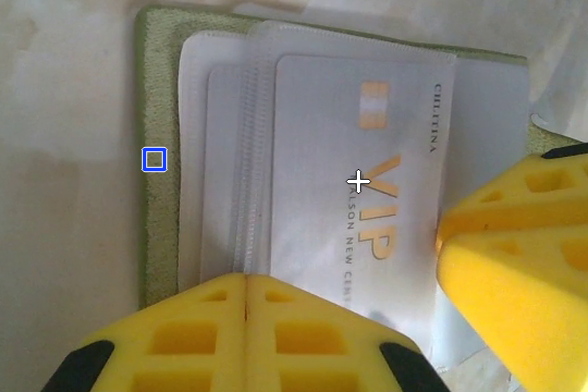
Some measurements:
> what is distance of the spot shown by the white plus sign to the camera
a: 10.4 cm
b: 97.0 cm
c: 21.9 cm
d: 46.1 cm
a
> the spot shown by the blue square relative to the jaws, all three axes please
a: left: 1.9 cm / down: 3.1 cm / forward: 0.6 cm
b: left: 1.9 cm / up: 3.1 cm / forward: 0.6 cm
b
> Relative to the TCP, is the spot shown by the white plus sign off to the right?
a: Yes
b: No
a
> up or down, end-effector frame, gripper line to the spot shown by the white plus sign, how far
Up: 1.7 cm
